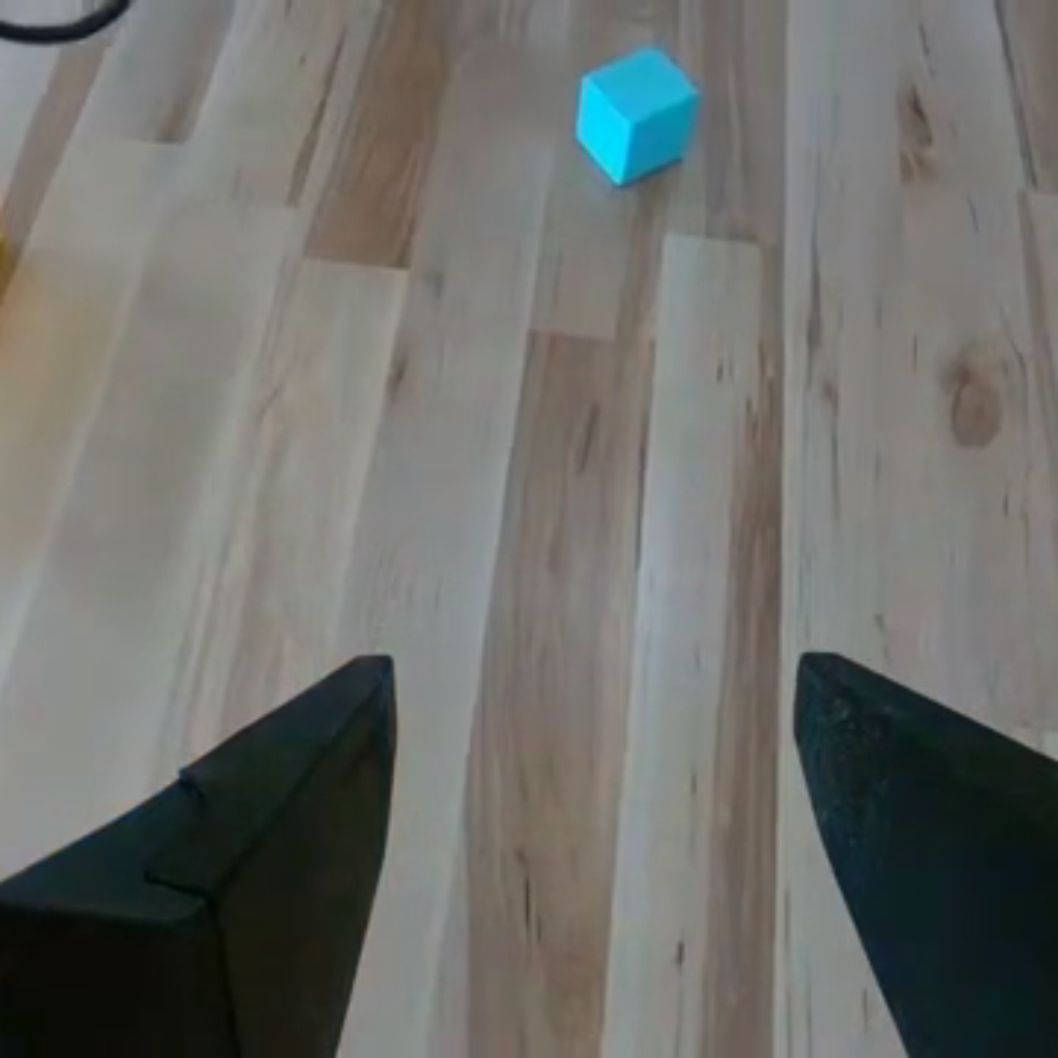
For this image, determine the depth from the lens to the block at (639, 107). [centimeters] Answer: It's 33.4 centimeters away.
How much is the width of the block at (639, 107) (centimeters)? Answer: Roughly 4.5 centimeters.
